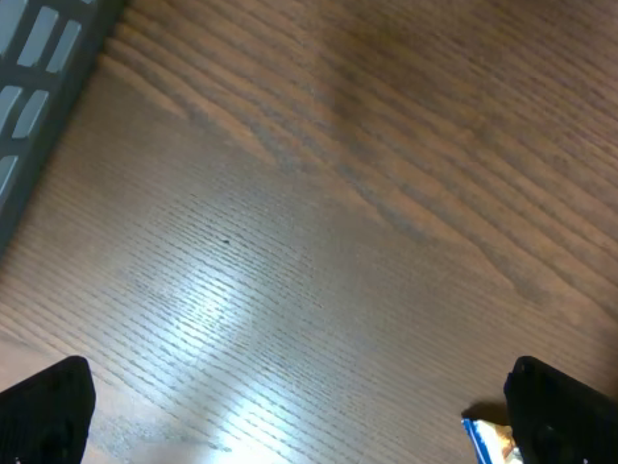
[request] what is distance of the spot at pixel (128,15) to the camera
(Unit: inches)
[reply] Around 9.5 in.
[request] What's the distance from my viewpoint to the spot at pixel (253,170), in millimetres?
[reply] About 254 mm.
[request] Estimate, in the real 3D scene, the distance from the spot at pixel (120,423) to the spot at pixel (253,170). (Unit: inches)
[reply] Looks like 7.6 in.
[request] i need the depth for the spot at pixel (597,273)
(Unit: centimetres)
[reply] 25.7 cm.
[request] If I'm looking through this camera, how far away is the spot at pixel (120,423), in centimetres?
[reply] The camera is 28.3 cm from the spot at pixel (120,423).
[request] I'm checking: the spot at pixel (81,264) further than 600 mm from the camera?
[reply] No.
